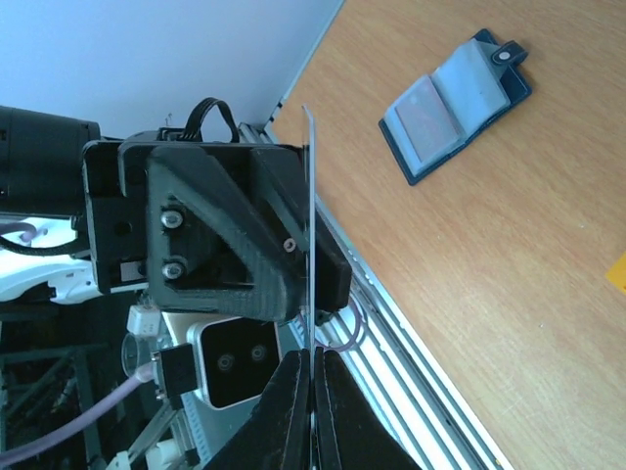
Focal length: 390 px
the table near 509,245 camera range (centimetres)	38.4
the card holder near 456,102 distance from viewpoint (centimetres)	42.1
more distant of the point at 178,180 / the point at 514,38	point at 514,38
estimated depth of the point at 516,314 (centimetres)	37.4
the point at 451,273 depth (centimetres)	42.4
